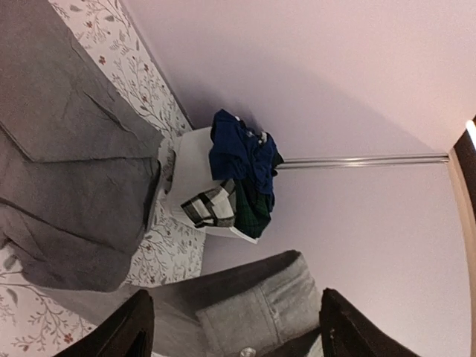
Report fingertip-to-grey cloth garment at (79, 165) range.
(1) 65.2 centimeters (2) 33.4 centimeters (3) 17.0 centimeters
2
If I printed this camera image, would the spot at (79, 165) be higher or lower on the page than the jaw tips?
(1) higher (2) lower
1
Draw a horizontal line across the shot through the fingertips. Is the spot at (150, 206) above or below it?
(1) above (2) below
1
